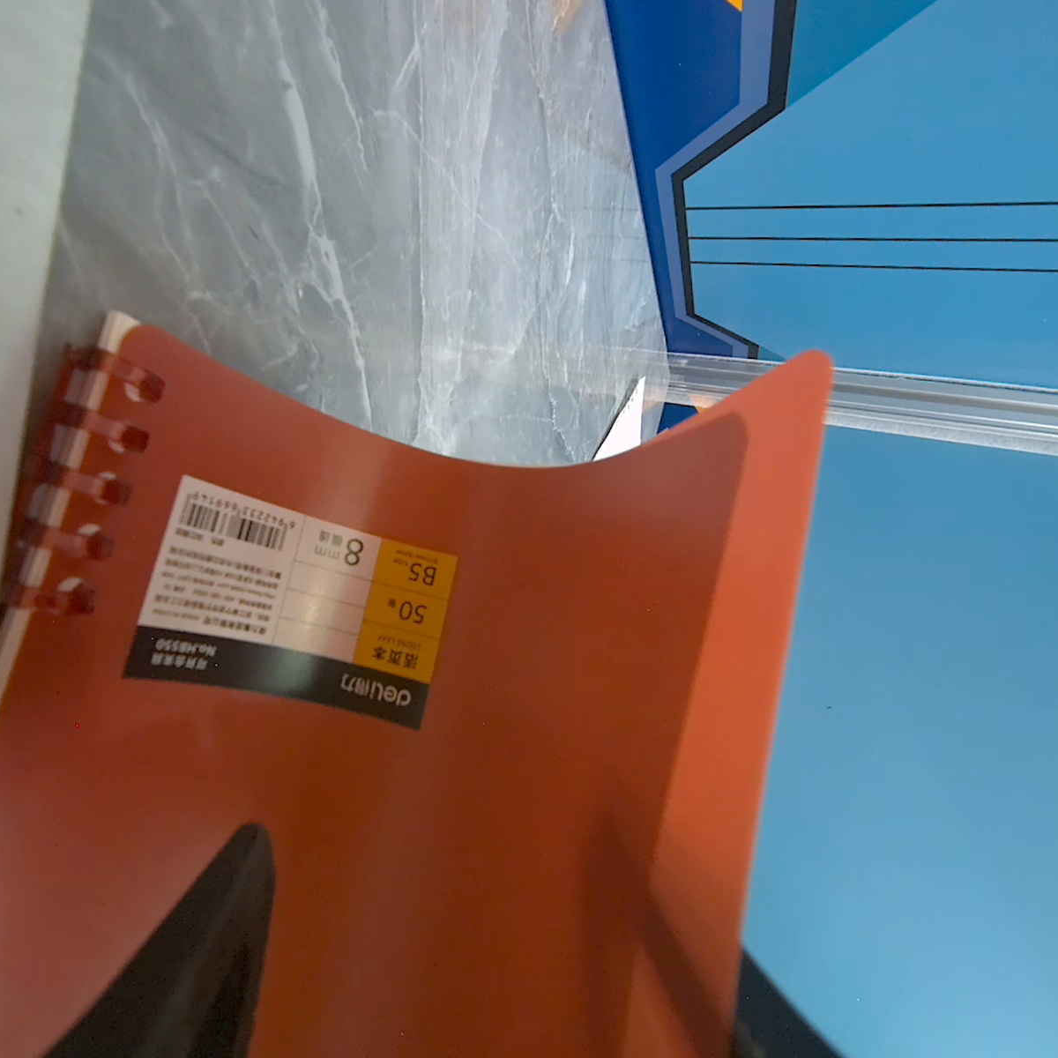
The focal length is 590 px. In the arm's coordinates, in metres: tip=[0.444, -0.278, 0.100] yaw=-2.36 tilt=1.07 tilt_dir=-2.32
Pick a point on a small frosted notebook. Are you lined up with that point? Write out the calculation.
Small frosted notebook: at (400, 674)
Where the gripper would land if lowered vertically: (444, 855)
Gap right in the picture ≈ 0.039 m (as if seen from straight overhead; perspective puts the point's pixel left of the landing spot)
Gap up in the picture ≈ -0.006 m (as if seen from straight overhead; perspective puts the point's pixel above the landing spot)
Picture right, in the arm's axes = (cos(yaw), sin(yaw)) = (cos(-2.36), sin(-2.36)) = (-0.710, -0.704)
Picture up, in the arm's axes = (-sin(yaw), cos(yaw)) = (0.704, -0.710)
Move = gap right · picture right + gap up · picture up = 0.039 · (-0.710, -0.704) + (-0.006) · (0.704, -0.710) = (-0.032, -0.023) m
New position = tip + move = (0.444, -0.278) + (-0.032, -0.023) = (0.412, -0.301) m
Length of the move = √((-0.032)² + (-0.023)²) = 0.039 m
Lined up (within 0.02 m)? 0.039 ≥ 0.02, so no
